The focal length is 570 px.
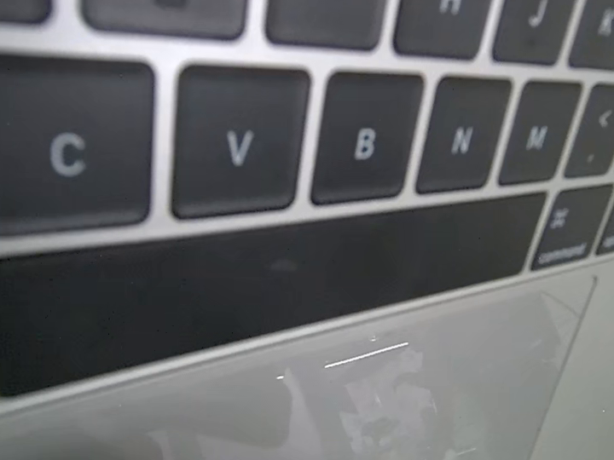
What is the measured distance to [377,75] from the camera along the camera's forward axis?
0.243ft

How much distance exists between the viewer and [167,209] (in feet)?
0.211

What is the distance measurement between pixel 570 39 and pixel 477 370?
61 mm

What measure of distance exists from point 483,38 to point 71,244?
0.061 metres

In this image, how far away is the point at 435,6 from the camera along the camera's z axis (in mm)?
75

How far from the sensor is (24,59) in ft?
0.168

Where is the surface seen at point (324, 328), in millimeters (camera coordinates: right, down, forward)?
(3, 14, 87)

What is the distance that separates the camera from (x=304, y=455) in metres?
0.096

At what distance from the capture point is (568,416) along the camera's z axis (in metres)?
0.157

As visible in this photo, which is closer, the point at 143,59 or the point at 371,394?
the point at 143,59

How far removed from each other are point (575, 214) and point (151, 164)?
0.294 ft

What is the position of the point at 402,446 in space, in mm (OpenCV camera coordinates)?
(19, 41, 114)

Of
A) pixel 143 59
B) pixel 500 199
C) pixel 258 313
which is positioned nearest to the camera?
pixel 143 59

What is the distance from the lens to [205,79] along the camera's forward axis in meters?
0.061

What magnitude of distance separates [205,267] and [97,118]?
0.070 ft

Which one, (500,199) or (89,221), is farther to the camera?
(500,199)

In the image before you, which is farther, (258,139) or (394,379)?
(394,379)

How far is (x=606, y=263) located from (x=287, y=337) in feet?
0.291

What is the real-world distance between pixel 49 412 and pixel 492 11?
0.075m

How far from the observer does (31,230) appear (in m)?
0.057

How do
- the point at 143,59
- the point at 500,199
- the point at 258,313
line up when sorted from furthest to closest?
the point at 500,199 > the point at 258,313 > the point at 143,59

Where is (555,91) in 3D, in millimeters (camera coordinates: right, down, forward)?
(41, -21, 97)

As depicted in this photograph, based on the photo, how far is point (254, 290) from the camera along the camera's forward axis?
76 mm
